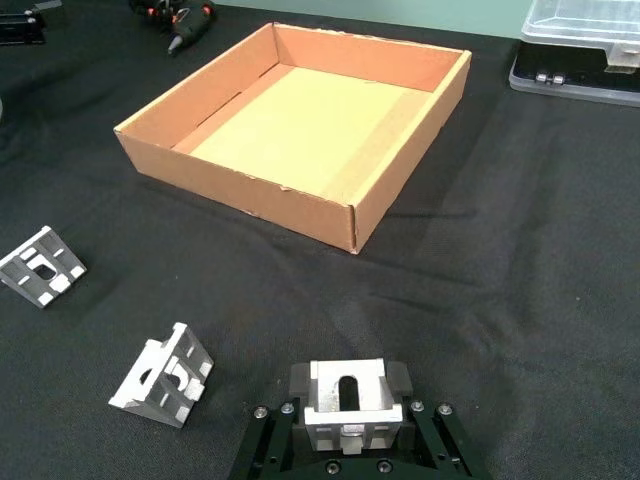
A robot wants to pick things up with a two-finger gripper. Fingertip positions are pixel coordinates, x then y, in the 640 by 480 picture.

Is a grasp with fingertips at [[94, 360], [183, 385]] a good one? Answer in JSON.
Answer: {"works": false, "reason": "finger_hits_object"}

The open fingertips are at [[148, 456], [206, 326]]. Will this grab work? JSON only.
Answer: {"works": true}

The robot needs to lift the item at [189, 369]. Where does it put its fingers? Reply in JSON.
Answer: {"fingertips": [[120, 364], [214, 395]]}

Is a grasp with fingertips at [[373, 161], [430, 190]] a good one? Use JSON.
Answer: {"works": true}

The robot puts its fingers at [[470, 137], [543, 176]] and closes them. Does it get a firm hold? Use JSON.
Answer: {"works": false, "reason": "misses"}

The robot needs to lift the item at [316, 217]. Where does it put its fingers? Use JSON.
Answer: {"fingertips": [[392, 131], [459, 150]]}

